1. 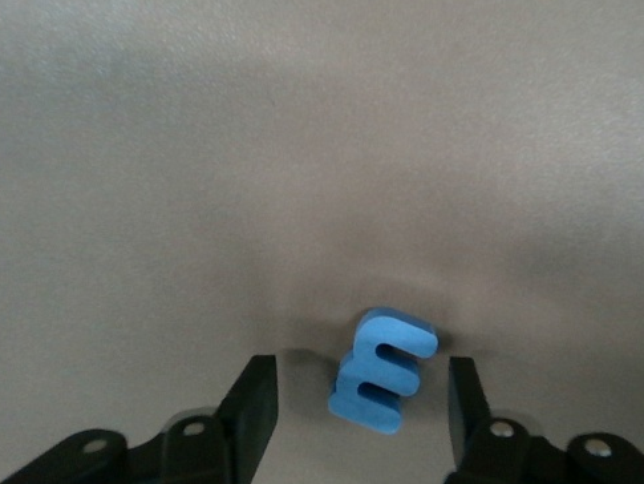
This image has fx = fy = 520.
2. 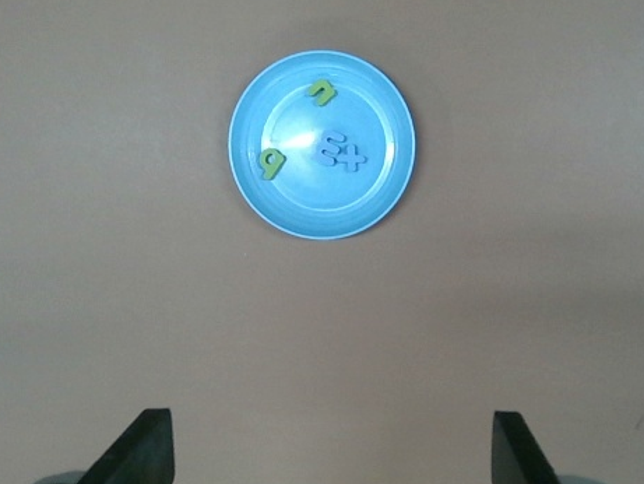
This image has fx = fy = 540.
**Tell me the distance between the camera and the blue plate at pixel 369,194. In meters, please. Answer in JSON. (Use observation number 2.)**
{"answer_m": 0.594}

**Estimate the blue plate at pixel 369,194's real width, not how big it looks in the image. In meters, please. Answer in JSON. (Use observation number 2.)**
{"answer_m": 0.200}

